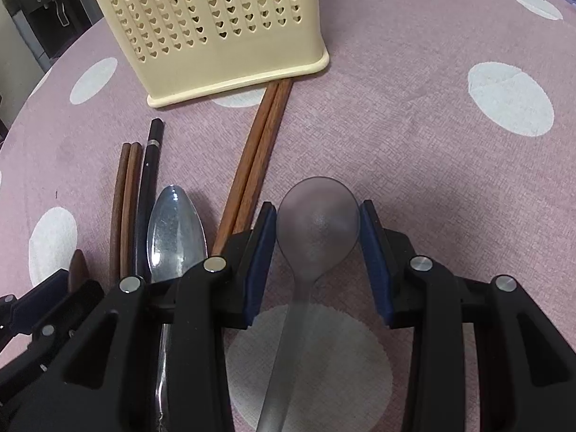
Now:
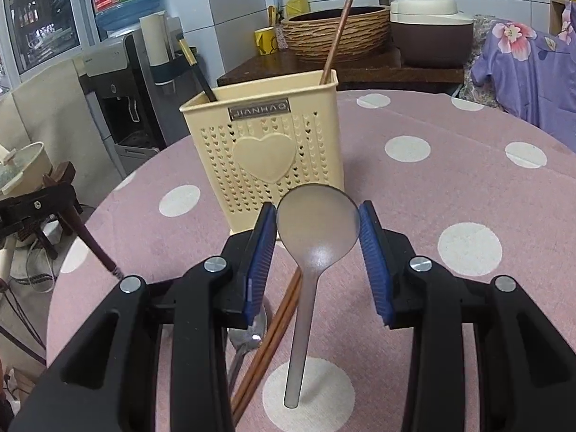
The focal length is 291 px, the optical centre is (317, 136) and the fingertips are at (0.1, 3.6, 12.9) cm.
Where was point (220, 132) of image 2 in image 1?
out of view
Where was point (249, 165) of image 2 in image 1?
out of view
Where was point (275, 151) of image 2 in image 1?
out of view
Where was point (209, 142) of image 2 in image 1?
out of view
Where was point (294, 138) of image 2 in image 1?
out of view
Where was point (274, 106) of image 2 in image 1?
out of view
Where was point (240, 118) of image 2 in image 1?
out of view
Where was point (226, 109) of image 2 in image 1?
out of view
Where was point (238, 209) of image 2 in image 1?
[151, 53]
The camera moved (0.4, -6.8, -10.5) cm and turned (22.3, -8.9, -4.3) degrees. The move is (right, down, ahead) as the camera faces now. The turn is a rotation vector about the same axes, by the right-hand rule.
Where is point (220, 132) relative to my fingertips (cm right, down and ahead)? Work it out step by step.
Same point in image 1: out of view, so can't triangulate
Estimated depth ≈ 24.1 cm
Right of the camera ≈ -8.3 cm
Down from the camera ≈ -0.3 cm
Offset = (right, down, depth) - fingertips = (-8.3, -0.3, 24.1) - (0.1, 3.6, 12.9) = (-8.4, -3.9, 11.2) cm
Is that point where the fingertips would close? no
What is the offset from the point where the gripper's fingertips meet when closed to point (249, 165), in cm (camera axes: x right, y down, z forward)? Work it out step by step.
Same point in image 1: out of view, so can't triangulate
Estimated depth ≈ 25.3 cm
Right of the camera = (x - centre x) · depth / focal length = (249 - 317) · 25.3 / 291 = -5.9 cm
Down from the camera = (y - centre y) · depth / focal length = (165 - 136) · 25.3 / 291 = 2.5 cm
Offset = (right, down, depth) - fingertips = (-5.9, 2.5, 25.3) - (0.1, 3.6, 12.9) = (-6.0, -1.1, 12.4) cm
Is that point where the fingertips would close? no
